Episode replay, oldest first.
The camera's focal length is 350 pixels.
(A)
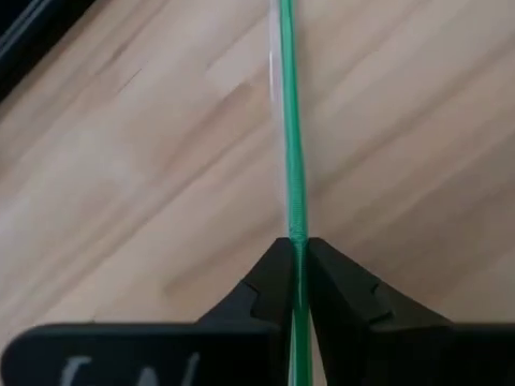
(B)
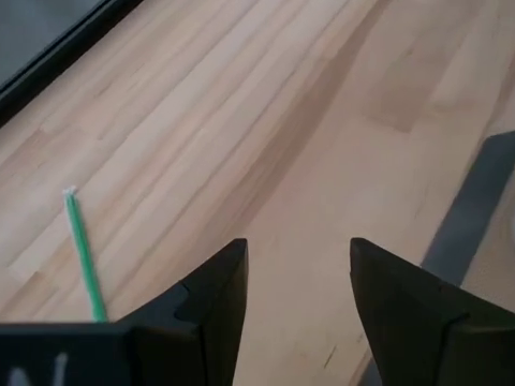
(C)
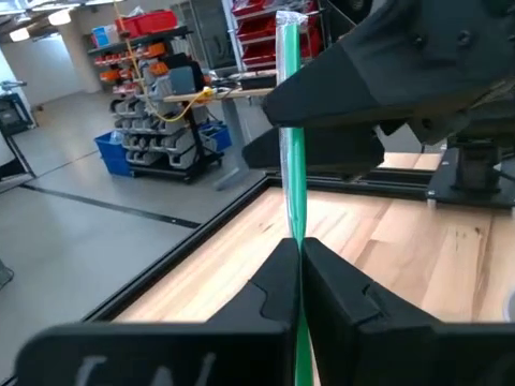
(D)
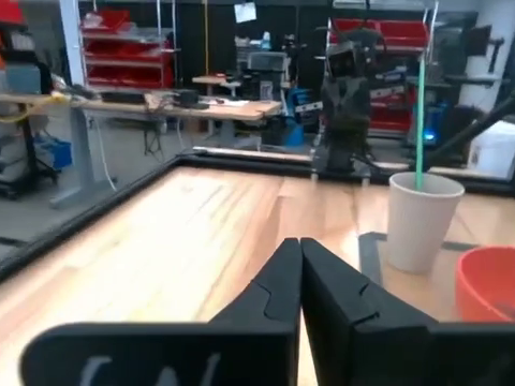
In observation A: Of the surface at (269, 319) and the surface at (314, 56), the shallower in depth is the surface at (269, 319).
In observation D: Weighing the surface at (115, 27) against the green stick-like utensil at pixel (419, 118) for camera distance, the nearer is the green stick-like utensil at pixel (419, 118).
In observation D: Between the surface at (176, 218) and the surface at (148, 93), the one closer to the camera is the surface at (176, 218).
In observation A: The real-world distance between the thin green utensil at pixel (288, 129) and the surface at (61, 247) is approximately 131 millimeters.
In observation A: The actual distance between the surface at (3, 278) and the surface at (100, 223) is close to 74 millimeters.
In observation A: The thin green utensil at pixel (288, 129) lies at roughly 133 millimeters from the camera.
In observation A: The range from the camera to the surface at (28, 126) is 224 millimeters.
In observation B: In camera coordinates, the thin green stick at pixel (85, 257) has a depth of 257 millimeters.
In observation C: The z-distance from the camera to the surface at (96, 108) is 5321 millimeters.
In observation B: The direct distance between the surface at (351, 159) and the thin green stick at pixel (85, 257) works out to 211 millimeters.
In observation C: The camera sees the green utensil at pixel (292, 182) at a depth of 118 millimeters.
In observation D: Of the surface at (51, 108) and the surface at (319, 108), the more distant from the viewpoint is the surface at (51, 108).
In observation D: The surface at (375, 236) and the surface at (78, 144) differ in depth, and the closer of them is the surface at (375, 236).
